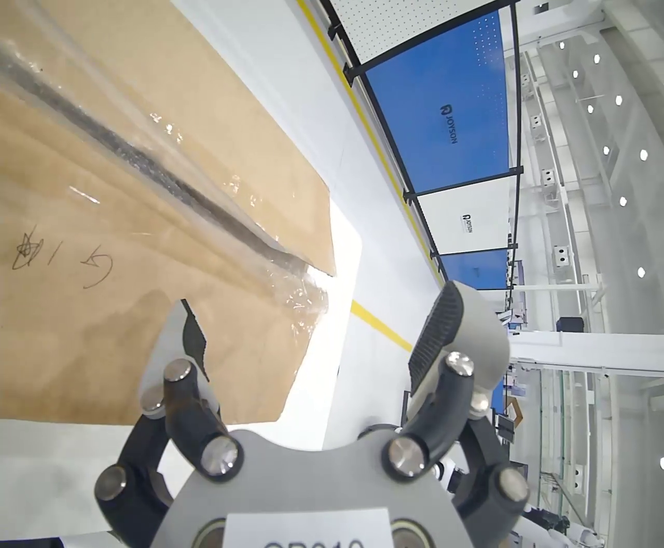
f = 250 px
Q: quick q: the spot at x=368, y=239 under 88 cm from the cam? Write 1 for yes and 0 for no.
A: 0
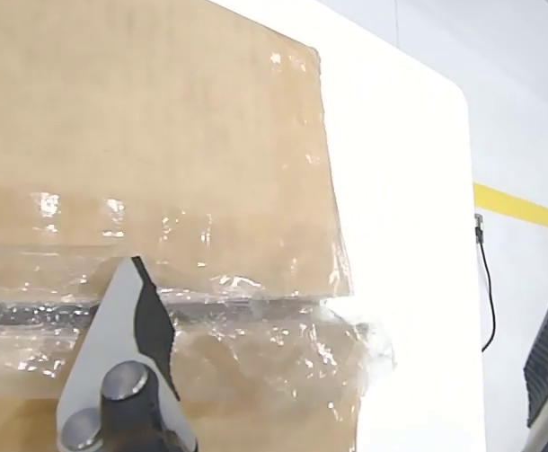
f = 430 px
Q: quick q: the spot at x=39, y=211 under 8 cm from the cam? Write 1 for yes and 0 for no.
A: 0
